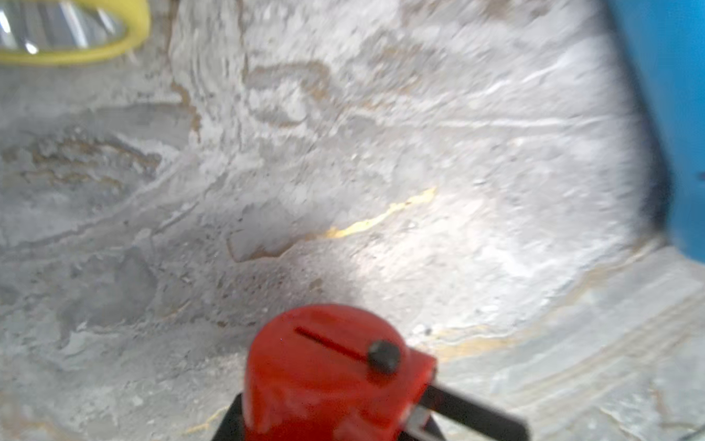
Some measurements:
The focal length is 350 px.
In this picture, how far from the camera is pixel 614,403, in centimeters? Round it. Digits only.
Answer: 16
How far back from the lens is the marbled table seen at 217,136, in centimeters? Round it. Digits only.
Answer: 10
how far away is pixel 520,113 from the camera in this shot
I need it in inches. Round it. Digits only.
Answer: 5
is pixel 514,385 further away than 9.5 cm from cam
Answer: yes
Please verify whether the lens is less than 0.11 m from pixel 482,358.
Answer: no
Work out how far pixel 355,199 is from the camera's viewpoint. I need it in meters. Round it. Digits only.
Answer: 0.11
